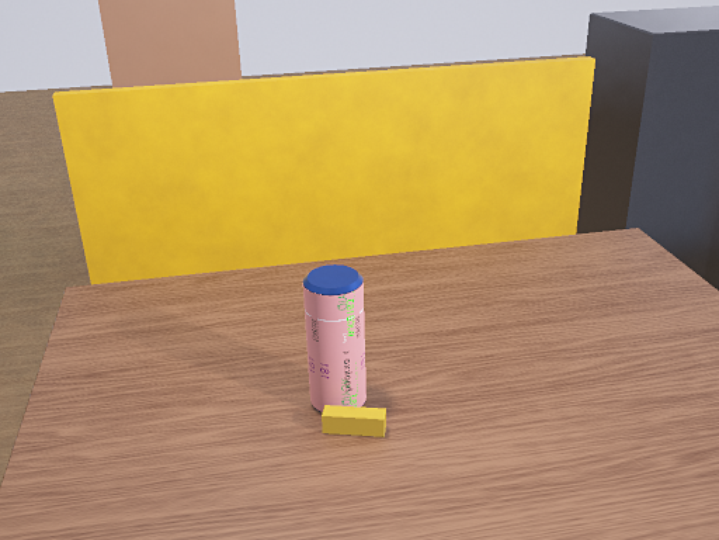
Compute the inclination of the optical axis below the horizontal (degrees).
About 27°
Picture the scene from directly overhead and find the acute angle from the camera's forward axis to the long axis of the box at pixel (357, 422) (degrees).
About 82°
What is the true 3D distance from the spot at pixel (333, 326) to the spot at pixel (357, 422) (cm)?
About 9 cm
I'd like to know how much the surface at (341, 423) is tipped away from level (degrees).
About 88°
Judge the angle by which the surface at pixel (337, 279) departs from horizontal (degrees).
About 0°
